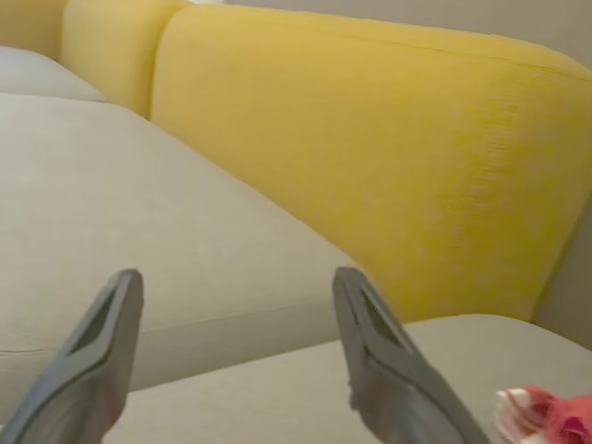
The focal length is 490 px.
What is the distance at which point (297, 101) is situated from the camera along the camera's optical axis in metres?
0.925

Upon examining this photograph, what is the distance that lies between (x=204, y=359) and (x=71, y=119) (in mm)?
789

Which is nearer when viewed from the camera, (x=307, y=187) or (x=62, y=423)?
(x=62, y=423)

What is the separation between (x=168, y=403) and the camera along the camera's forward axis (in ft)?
1.124

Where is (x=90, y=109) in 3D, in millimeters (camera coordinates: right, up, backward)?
(-527, 291, -1215)

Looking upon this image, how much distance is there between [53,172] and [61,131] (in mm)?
259

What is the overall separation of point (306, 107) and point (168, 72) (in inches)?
25.76

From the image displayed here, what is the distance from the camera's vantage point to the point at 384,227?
0.759 meters

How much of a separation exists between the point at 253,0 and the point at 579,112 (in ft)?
3.880

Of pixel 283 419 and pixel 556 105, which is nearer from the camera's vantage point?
pixel 283 419

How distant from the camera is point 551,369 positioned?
0.514m

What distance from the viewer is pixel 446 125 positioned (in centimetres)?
68.5

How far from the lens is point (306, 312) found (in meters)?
0.594

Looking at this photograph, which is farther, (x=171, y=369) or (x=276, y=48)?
(x=276, y=48)

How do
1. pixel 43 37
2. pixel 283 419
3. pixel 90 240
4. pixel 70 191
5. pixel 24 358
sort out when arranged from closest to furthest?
pixel 283 419
pixel 24 358
pixel 90 240
pixel 70 191
pixel 43 37

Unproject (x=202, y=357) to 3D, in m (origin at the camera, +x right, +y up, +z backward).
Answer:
(-0.098, -0.142, -0.500)

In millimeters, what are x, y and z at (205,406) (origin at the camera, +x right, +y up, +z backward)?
(-66, -135, -345)

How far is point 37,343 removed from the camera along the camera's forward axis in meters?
0.410

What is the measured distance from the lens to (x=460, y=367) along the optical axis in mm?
470

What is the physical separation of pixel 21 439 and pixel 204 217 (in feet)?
2.107

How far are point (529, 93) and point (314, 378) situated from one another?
0.472m

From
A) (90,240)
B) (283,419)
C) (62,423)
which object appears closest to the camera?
(62,423)

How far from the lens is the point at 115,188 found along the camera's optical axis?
28.18 inches
